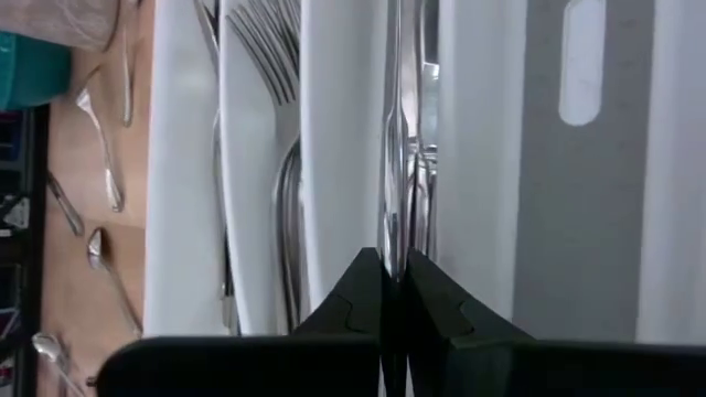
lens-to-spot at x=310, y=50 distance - 14 cm.
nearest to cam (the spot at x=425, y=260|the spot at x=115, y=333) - The spot at x=425, y=260.
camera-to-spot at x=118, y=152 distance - 38 cm.
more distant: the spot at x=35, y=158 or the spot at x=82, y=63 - The spot at x=35, y=158.
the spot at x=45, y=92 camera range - 49 cm.
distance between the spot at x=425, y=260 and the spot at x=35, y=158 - 73 cm.
